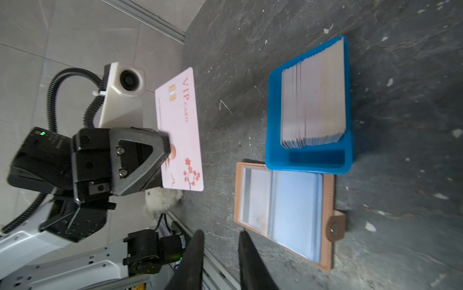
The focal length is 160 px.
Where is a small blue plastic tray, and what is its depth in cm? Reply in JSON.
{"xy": [328, 158], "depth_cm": 19.8}
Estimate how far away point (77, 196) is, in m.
0.16
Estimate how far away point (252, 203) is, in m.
0.28
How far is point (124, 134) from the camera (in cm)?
16.0
